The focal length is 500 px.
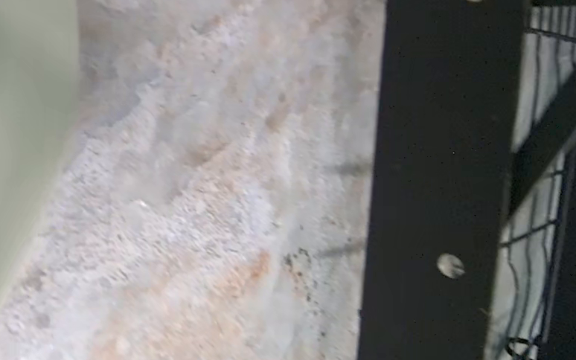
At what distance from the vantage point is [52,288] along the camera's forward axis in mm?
142

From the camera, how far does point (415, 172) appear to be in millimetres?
218

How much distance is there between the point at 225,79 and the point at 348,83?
8.0cm

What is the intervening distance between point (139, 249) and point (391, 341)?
0.384ft

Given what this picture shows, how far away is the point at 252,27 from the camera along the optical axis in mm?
193

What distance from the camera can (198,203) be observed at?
18.6 cm

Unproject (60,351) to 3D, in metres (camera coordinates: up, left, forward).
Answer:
(-0.051, 0.072, 0.148)

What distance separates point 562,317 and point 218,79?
38.7cm

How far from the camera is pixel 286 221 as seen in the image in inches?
9.01

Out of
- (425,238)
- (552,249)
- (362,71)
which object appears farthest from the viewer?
(552,249)

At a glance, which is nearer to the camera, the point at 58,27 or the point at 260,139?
the point at 58,27

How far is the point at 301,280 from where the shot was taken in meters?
0.245

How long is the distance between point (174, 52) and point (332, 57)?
91 millimetres

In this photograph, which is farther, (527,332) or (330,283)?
(527,332)

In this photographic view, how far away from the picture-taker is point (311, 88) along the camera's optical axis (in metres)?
0.228

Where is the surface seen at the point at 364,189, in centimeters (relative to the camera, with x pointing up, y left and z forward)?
(-0.4, -3.5, 27.4)

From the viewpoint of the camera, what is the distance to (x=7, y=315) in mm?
132

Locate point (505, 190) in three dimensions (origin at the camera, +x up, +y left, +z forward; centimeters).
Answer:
(-0.3, -7.2, 20.2)

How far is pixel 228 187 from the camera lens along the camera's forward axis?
0.646 feet

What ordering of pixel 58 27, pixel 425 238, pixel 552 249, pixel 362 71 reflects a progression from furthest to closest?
pixel 552 249 → pixel 362 71 → pixel 425 238 → pixel 58 27

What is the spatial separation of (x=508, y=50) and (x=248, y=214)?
0.350 feet

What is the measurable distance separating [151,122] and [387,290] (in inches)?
4.83

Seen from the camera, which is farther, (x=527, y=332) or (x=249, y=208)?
(x=527, y=332)
